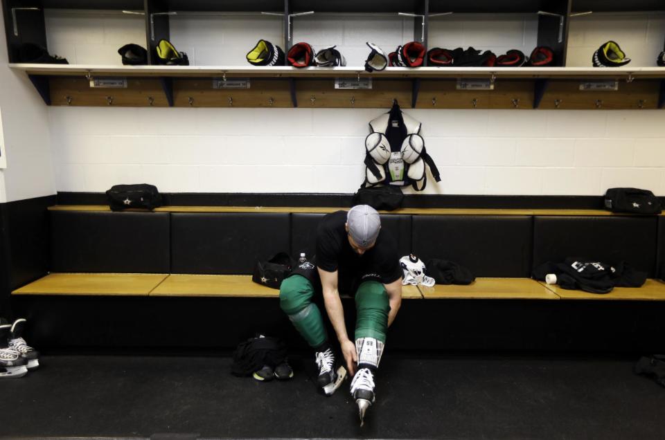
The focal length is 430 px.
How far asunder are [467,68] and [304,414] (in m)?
2.17

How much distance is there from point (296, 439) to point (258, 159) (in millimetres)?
1943

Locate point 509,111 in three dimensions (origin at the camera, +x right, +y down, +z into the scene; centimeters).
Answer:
(127, -78, 309)

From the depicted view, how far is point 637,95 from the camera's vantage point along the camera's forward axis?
3031 millimetres

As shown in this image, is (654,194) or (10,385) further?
(654,194)

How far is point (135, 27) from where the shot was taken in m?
3.03

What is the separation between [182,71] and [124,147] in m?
0.81

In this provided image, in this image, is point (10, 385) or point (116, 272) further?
point (116, 272)

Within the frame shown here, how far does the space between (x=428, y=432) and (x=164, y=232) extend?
2.04 metres

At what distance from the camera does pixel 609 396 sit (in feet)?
7.34

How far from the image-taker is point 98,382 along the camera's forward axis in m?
2.34

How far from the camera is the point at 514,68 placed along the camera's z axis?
2676 mm

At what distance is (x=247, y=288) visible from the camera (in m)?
2.62

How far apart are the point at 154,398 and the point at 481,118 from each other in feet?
8.92

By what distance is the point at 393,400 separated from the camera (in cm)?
219

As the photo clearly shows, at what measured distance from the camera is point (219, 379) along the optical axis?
93.7 inches

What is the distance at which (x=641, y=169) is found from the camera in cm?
313

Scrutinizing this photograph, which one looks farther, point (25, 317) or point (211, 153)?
point (211, 153)

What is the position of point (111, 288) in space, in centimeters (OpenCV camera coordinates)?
(-132, 41, 259)

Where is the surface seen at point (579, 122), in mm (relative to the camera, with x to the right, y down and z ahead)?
(1770, -702, 3100)

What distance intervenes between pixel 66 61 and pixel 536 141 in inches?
129
